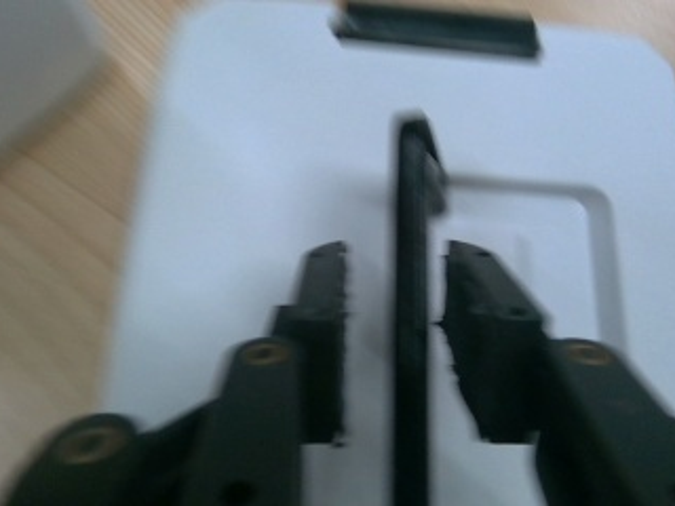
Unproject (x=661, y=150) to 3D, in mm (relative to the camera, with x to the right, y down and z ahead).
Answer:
(131, -41, 178)

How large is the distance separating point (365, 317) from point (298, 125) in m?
0.076

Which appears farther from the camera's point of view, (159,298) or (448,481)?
(159,298)

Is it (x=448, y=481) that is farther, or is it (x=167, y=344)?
(x=167, y=344)

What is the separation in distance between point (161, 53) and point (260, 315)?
107 mm

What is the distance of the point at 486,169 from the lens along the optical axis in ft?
0.562

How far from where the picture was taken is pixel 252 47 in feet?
0.580

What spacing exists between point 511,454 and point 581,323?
58 mm

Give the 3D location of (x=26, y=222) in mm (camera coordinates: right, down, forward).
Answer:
(-103, -10, 156)

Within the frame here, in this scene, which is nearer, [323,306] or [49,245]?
[323,306]

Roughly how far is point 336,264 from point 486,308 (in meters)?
0.035

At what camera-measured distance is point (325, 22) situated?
0.591 ft

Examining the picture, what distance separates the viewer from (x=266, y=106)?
172mm

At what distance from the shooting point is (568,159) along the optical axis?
17.5cm

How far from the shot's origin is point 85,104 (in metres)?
0.168

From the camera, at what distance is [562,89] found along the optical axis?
182 millimetres

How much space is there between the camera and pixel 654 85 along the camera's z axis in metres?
0.187
